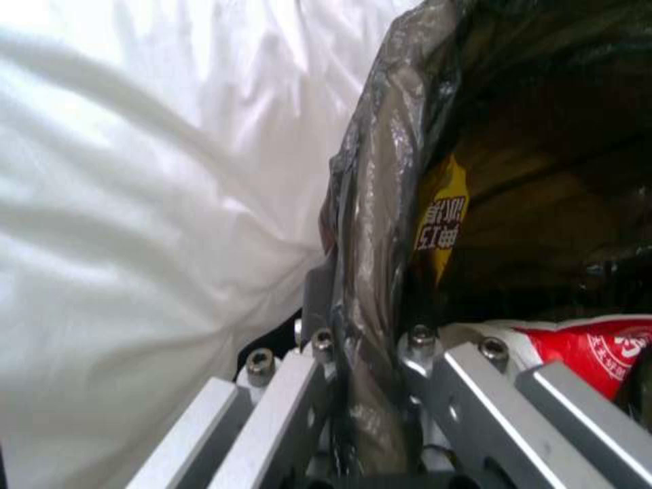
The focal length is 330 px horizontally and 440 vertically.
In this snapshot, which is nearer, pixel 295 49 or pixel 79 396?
pixel 79 396

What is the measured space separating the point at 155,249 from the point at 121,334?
0.165ft

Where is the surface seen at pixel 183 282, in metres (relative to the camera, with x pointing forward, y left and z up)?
(0.251, 0.105, -0.019)

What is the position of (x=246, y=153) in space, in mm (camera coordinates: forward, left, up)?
(258, 59, 56)

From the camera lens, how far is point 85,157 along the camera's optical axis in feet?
0.69

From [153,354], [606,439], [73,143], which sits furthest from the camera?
[153,354]

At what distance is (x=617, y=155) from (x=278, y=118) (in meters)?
0.22

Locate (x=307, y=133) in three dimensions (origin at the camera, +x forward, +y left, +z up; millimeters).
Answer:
(280, 13, 73)

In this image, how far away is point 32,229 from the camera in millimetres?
197

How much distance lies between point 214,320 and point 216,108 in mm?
127

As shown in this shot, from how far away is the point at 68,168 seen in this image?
0.670 feet

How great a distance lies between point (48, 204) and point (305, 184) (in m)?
0.18

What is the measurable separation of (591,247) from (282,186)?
0.22m

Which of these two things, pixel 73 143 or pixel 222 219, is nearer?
pixel 73 143

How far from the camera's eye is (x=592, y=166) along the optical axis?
0.18 metres

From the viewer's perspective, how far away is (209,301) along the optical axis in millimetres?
267

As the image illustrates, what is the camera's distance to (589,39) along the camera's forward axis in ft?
0.42

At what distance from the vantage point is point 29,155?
193 millimetres

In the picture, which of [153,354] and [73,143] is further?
[153,354]

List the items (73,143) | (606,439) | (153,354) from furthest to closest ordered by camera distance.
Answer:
1. (153,354)
2. (73,143)
3. (606,439)

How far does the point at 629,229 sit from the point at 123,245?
1.074 feet

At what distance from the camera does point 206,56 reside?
0.789 feet

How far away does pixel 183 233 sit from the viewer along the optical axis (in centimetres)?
24.4
